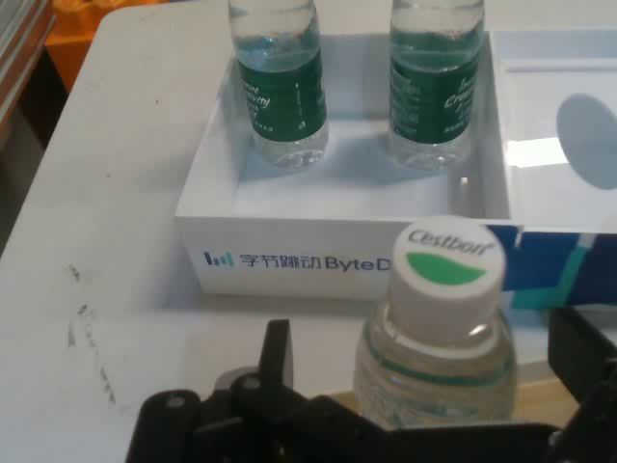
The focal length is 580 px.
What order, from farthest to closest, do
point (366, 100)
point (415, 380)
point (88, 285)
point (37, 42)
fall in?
point (37, 42), point (366, 100), point (88, 285), point (415, 380)

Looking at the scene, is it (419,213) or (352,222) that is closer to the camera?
(352,222)

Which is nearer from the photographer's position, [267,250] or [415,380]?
[415,380]

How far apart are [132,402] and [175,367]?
0.105 feet

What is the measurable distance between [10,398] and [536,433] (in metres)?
0.347

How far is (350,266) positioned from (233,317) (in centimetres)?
8.8

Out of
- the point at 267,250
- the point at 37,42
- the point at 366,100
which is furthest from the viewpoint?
the point at 37,42

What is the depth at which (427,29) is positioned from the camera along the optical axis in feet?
1.207

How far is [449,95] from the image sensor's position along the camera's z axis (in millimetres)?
399

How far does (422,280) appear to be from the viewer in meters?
0.159

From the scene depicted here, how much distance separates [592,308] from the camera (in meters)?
0.367

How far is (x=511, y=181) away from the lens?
0.338 metres

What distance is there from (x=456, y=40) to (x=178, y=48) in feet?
1.129

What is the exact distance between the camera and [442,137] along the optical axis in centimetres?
42.8

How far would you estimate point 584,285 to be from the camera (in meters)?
0.350

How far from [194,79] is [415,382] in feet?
1.521

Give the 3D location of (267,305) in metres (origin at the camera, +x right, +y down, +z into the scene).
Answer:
(-0.028, 0.050, 0.391)

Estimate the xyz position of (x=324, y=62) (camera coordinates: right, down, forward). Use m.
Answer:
(0.012, -0.138, 0.479)

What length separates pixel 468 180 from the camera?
0.448m

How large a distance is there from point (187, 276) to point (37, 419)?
0.416 feet

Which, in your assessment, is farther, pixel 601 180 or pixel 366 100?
pixel 366 100

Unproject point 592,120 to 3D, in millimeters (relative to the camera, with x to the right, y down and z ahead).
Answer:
(179, -70, 372)

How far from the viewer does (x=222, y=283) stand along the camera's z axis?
1.278 ft
